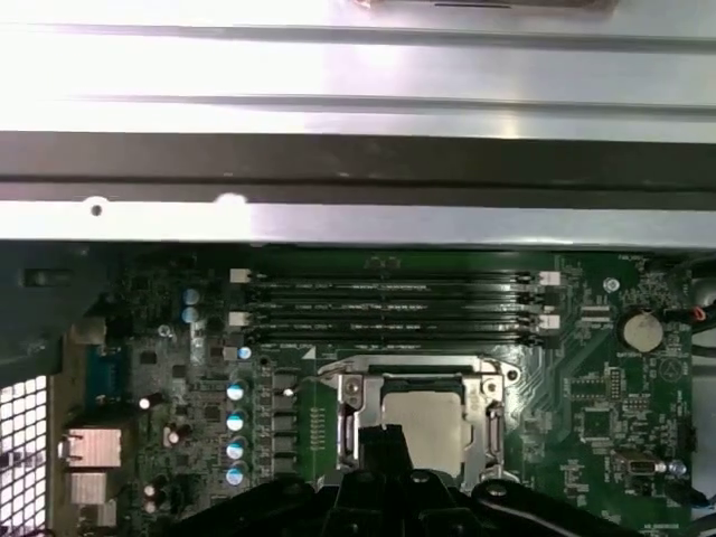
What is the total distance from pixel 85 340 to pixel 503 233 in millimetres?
194

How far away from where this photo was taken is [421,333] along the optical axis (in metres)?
0.224

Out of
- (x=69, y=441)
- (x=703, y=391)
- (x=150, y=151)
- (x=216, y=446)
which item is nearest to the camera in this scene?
(x=150, y=151)

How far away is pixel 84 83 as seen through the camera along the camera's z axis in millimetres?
246

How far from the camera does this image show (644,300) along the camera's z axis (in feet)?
0.751

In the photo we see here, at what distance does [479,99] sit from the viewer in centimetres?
25.1

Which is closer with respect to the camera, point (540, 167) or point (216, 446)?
point (540, 167)

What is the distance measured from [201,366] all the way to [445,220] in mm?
182

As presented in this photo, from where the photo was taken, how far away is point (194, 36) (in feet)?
0.813

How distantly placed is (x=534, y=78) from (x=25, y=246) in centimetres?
25.6

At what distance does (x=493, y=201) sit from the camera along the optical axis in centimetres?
7.7

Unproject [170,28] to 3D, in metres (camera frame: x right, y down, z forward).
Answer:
(-0.104, -0.138, 0.247)

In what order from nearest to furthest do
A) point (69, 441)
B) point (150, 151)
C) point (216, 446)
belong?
point (150, 151) < point (69, 441) < point (216, 446)

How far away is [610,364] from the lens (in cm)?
22.8

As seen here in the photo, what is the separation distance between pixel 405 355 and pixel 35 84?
0.252 meters

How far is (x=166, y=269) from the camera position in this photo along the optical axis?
22.3cm

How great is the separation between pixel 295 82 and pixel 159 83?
7.7 centimetres

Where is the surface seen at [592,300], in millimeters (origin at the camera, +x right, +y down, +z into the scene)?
(122, 14, 228)

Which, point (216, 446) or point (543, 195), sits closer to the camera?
point (543, 195)

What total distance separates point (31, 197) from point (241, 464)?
0.181 metres

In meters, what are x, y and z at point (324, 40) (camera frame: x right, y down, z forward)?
(-0.017, -0.131, 0.249)

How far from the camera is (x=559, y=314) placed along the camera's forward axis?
0.749ft

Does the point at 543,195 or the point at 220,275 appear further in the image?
the point at 220,275
